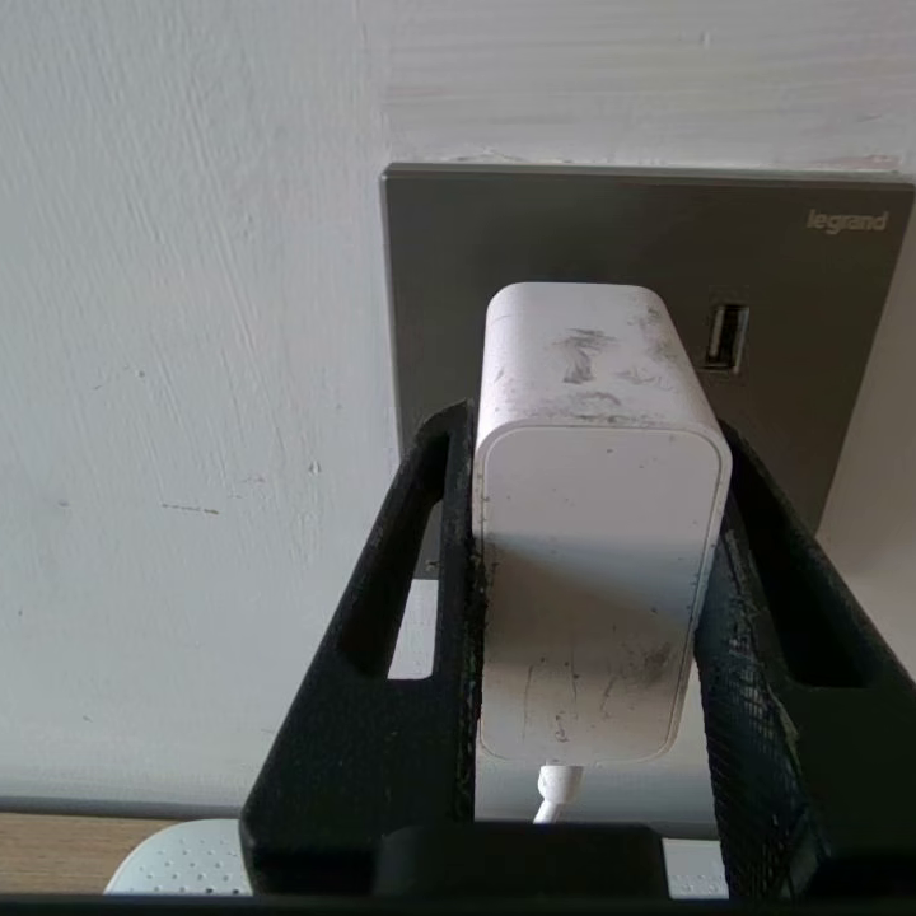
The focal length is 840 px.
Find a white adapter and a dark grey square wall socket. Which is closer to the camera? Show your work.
White adapter: at (603, 456), depth ~ 9.3 cm
Dark grey square wall socket: at (762, 249), depth ~ 14.5 cm
Comparison: 9.3 < 14.5
Closer: white adapter
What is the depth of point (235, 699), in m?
0.23
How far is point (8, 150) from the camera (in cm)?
14.9
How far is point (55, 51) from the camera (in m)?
0.14
